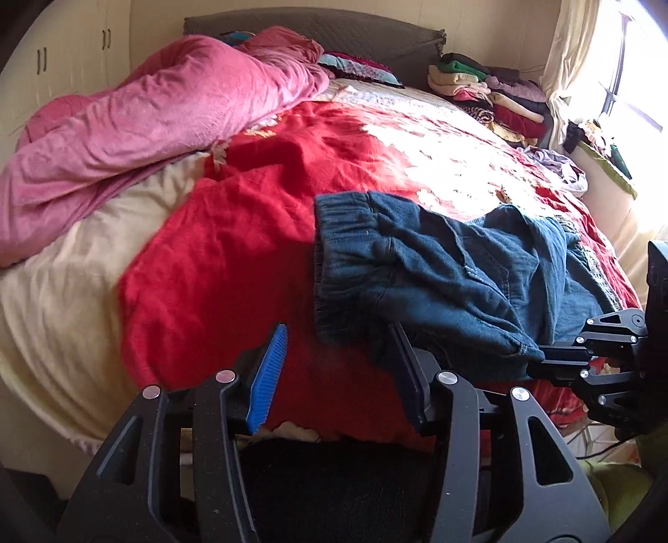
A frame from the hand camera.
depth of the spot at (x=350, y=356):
168 millimetres
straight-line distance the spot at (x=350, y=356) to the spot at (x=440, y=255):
89 millimetres
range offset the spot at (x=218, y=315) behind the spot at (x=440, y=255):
32 millimetres
